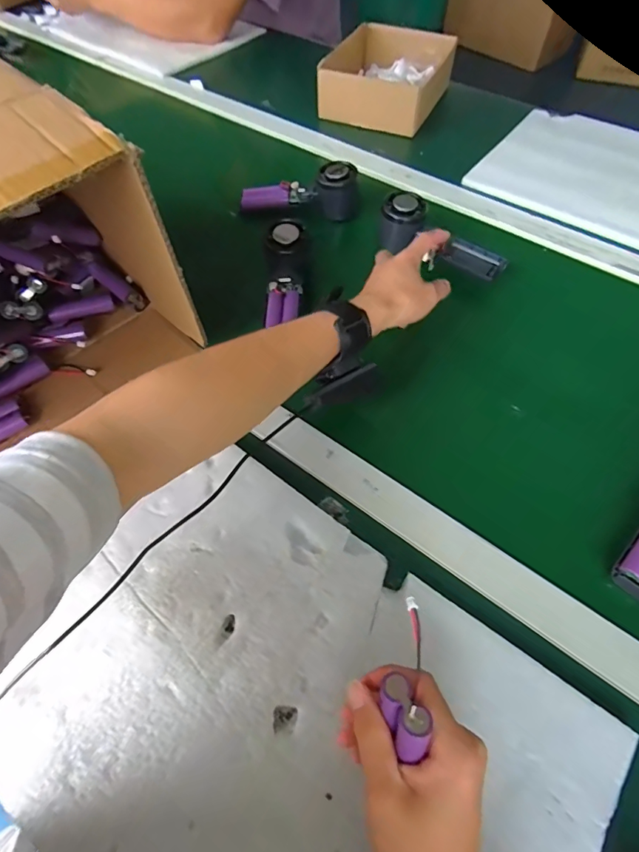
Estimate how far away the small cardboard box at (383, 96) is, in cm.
74.5
